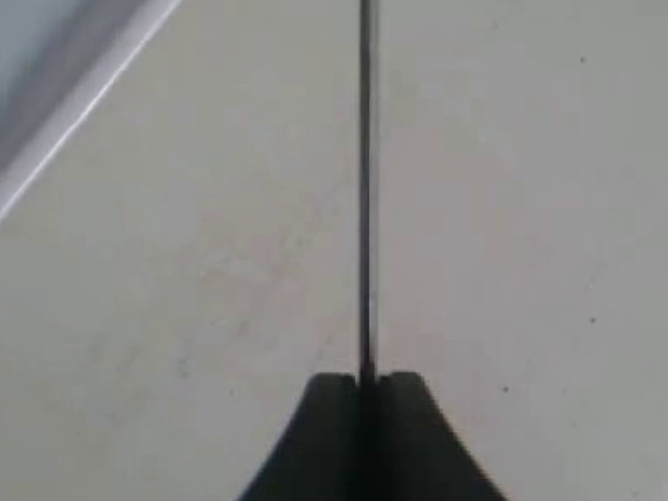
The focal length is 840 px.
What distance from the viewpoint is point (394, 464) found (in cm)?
9.2

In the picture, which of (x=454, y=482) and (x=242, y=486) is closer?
(x=454, y=482)

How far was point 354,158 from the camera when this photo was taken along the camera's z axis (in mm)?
209

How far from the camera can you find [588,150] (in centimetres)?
21.1

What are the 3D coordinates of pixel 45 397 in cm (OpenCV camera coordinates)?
(-6.9, 3.5, 21.0)

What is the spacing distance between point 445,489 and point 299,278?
0.126 metres

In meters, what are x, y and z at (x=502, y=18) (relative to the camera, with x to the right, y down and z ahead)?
(0.042, -0.058, 0.209)

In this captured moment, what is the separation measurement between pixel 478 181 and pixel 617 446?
75mm

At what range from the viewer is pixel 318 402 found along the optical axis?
10.7 centimetres

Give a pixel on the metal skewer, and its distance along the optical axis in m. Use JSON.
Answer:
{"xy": [368, 96], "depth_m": 0.208}

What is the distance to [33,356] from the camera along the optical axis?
209 millimetres

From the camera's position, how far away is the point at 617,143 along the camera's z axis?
0.693 ft

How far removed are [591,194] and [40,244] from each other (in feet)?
0.447

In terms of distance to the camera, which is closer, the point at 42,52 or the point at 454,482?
the point at 454,482

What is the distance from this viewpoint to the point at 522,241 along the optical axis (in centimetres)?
21.1

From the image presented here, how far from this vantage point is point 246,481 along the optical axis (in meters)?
0.212
